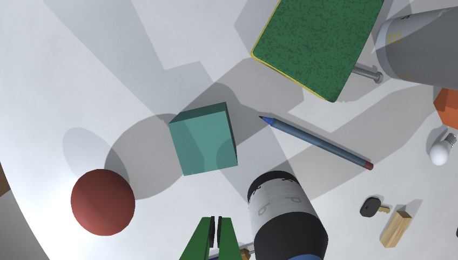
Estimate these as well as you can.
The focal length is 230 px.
My fingers vs the bottle at (284,220): how far apart, left to right (centimetres)? Reply in plain English.
Answer:
My estimate is 4.1 cm right.
Give the straight-line distance between the bolt and the tool tip. In centimetres, please. Reply in plain English.
Answer:
Distance is 16.6 cm.
Give the horizontal offset in the image from the fingertips to the ball. In centimetres, please. Reply in plain English.
Answer:
For the ball: 8.7 cm left.
Is the block at (395,229) on the gripper's right or left side? Reply in plain English.
Answer:
Right.
How far must the fingertips go to be at the pen (centimetres)? Reply in plain English.
Answer:
Approximately 10.5 cm.
Is the surface at (74,11) inside 10 cm of the manipulator's finger tips? Yes or no?
Answer:
No
Which one is less far from the gripper tips: the block at (204,139) or the key? Reply in plain English.
Answer:
The nearer one: the block.
With respect to the gripper, is the sponge at (316,41) located on the left or on the right? Reply in plain English.
Answer:
Pretty sure it's right.
